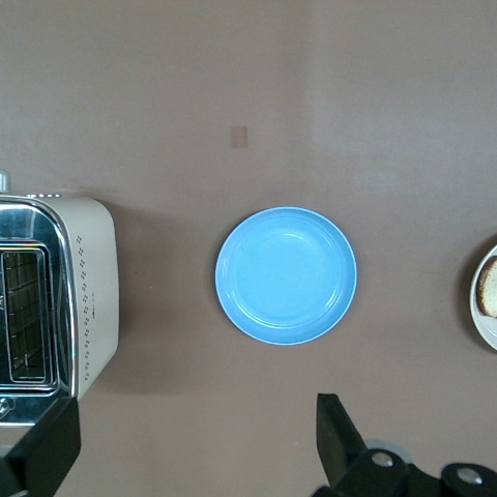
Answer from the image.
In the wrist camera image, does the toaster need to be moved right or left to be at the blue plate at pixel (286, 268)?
Right
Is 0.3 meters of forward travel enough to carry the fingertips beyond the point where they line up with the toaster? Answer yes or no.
Yes
